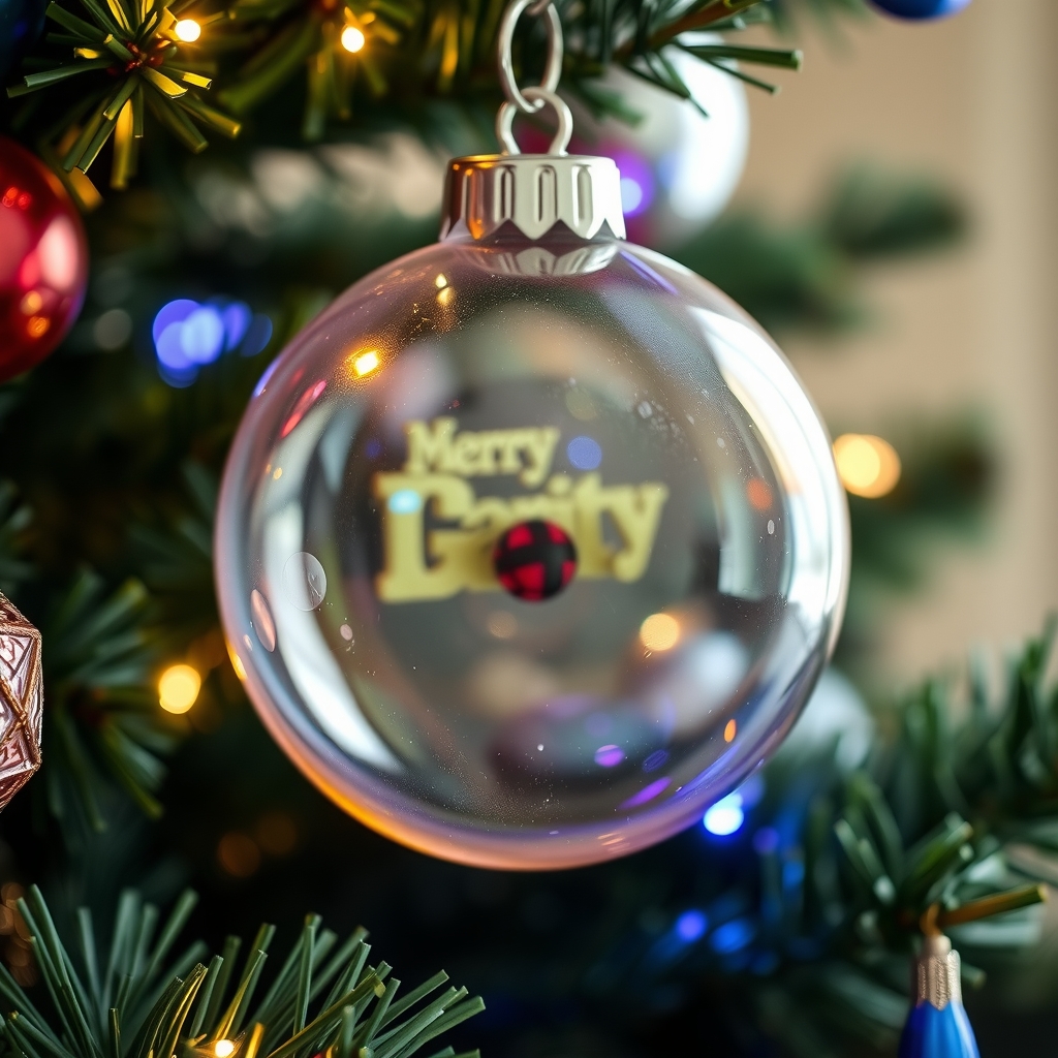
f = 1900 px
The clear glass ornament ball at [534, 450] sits 10 inches from the camera.
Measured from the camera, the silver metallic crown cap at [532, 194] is 9 inches away.
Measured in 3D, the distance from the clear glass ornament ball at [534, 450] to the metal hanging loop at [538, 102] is 2 inches.
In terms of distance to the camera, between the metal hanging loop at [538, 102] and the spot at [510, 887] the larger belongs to the spot at [510, 887].
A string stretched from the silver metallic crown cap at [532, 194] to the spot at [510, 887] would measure 6 inches.
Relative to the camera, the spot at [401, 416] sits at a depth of 9 inches.
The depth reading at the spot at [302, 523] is 9 inches.
